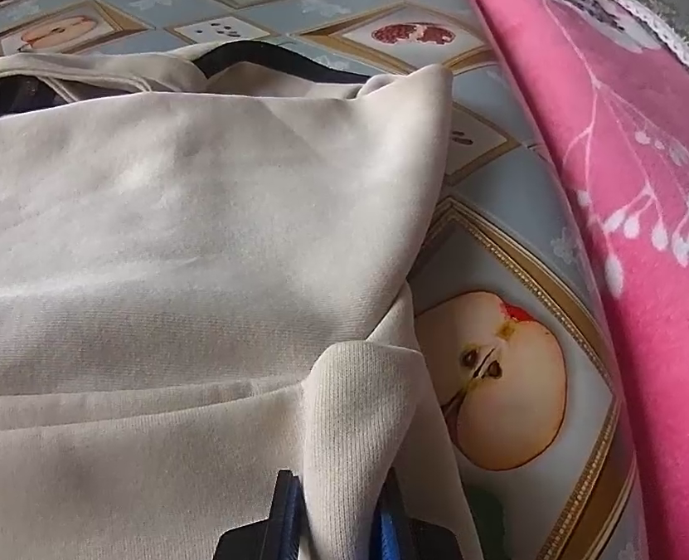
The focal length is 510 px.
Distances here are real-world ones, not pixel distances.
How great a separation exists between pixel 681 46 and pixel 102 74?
2.130ft

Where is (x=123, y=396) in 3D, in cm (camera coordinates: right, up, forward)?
(-5.9, -3.0, 12.5)

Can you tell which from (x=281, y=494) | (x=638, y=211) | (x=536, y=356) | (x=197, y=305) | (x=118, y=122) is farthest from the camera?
(x=638, y=211)

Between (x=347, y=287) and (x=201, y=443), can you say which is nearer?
(x=201, y=443)

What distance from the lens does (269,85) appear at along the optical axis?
0.277 metres

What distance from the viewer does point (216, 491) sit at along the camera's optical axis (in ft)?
0.373

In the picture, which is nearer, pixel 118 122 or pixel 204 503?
pixel 204 503

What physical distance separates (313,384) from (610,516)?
0.105 meters

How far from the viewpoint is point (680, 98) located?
0.404 meters

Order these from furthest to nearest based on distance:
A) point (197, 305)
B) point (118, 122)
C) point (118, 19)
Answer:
point (118, 19) → point (118, 122) → point (197, 305)

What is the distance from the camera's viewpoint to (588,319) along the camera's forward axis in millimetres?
188

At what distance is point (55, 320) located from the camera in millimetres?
130

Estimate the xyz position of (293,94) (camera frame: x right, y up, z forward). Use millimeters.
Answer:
(-28, 105, 273)

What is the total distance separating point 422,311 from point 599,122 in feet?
0.748

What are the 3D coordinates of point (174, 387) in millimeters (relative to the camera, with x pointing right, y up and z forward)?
(-45, -28, 128)

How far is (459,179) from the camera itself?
0.759ft

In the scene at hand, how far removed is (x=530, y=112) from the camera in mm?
313

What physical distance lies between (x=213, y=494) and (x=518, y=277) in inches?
5.52

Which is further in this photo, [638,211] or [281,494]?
[638,211]

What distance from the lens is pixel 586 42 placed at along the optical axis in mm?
399

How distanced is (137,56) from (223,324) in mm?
192

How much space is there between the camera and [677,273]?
21.8cm

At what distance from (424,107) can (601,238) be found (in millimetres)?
117
